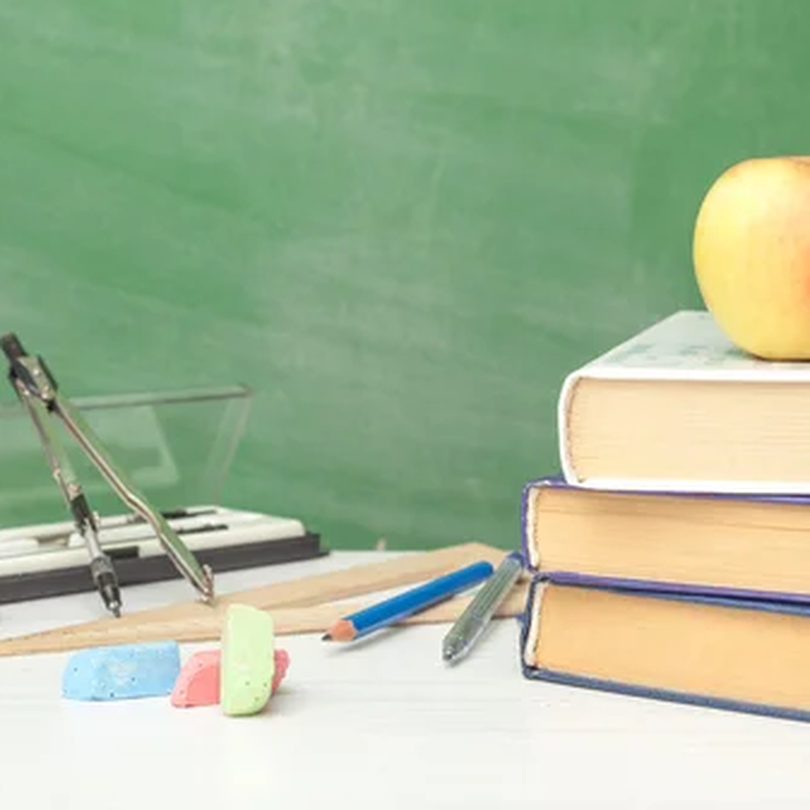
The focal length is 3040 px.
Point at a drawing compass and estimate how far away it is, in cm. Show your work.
Location: (66, 479)
Edges: (1, 337), (203, 599)
Size in pixels = √((203 − 1)² + (599 − 337)²) = 331 px
True size ≈ 12.8 cm
Depth = focal length × true size ÷ size in pixels = 3040 × 12.8 ÷ 331 = 117.6 cm
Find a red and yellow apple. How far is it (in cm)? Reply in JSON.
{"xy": [806, 255], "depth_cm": 100.9}
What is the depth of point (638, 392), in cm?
99.8
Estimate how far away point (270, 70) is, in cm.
137.1
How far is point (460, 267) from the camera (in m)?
1.374
